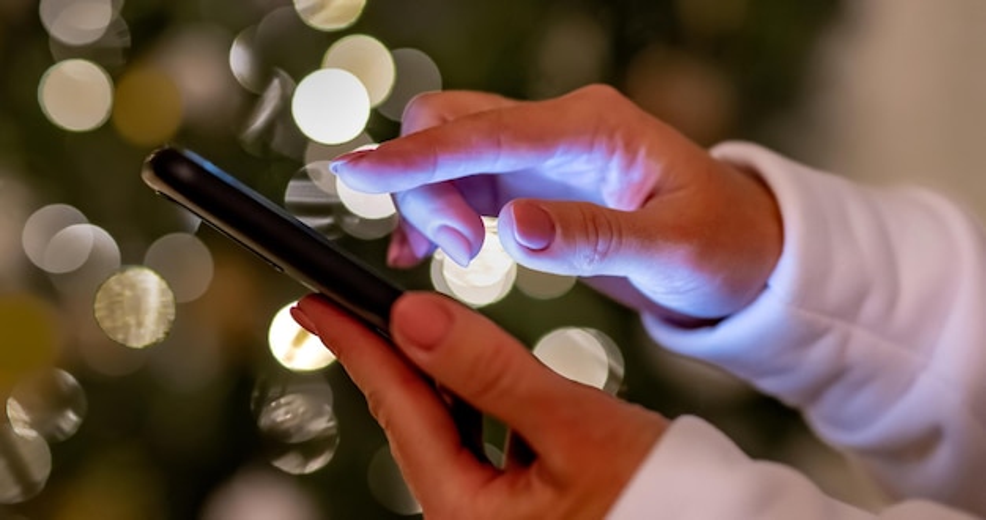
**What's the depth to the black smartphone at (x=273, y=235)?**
45.2 cm

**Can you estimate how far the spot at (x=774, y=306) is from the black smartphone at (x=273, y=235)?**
24.9 cm

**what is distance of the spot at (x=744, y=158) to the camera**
64.0 cm

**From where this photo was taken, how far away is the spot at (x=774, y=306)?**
60.0 cm

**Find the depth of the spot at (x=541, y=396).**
43.8 cm

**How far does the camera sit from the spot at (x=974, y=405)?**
61.5 cm

